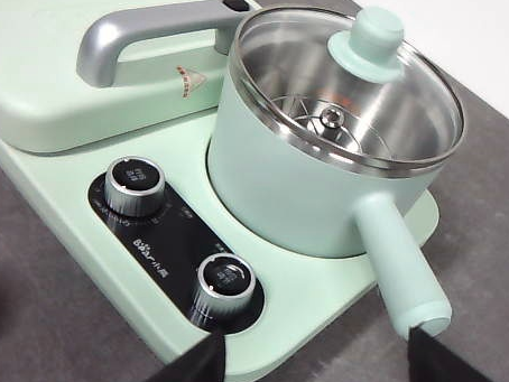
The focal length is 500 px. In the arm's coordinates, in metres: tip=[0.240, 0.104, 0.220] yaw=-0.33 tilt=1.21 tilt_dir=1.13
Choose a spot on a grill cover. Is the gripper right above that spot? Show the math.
Grill cover: at (28, 58)
Going straight down, the gripper lands: below the image
Gap right in the image ≈ -0.161 m
Gap up in the image ≈ 0.229 m
Image right, in the arm's axes = (cos(yaw), sin(yaw)) = (cos(-0.33), sin(-0.33)) = (0.946, -0.324)
Image up, in the arm's axes = (-sin(yaw), cos(yaw)) = (0.324, 0.946)
Move = gap right × image right + gap up × image up = -0.161 × (0.946, -0.324) + 0.229 × (0.324, 0.946) = (-0.078, 0.269) m
New position = tip + move = (0.240, 0.104) + (-0.078, 0.269) = (0.162, 0.373) m
Distance to move = √((-0.078)² + 0.269²) = 0.280 m
Lined up (within 0.02 m)? 0.280 ≥ 0.02, so no
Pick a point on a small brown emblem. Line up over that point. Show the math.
Small brown emblem: at (188, 80)
Going straight down, the gripper lands: below the image
Gap right in the image ≈ -0.068 m
Gap up in the image ≈ 0.264 m
Image right, in the arm's axes = (cos(yaw), sin(yaw)) = (cos(-0.33), sin(-0.33)) = (0.946, -0.324)
Image up, in the arm's axes = (-sin(yaw), cos(yaw)) = (0.324, 0.946)
Move = gap right × image right + gap up × image up = -0.068 × (0.946, -0.324) + 0.264 × (0.324, 0.946) = (0.021, 0.272) m
New position = tip + move = (0.240, 0.104) + (0.021, 0.272) = (0.261, 0.376) m
Distance to move = √(0.021² + 0.272²) = 0.273 m
Lined up already (within 0.02 m)? 0.273 ≥ 0.02, so no
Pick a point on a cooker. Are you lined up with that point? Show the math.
Cooker: at (318, 292)
Going straight down, the gripper lands: below the image
Gap right in the image ≈ 0.045 m
Gap up in the image ≈ 0.134 m
Image right, in the arm's axes = (cos(yaw), sin(yaw)) = (cos(-0.33), sin(-0.33)) = (0.946, -0.324)
Image up, in the arm's axes = (-sin(yaw), cos(yaw)) = (0.324, 0.946)
Move = gap right × image right + gap up × image up = 0.045 × (0.946, -0.324) + 0.134 × (0.324, 0.946) = (0.086, 0.112) m
New position = tip + move = (0.240, 0.104) + (0.086, 0.112) = (0.326, 0.216) m
Distance to move = √(0.086² + 0.112²) = 0.141 m
Lined up (within 0.02 m)? 0.141 ≥ 0.02, so no
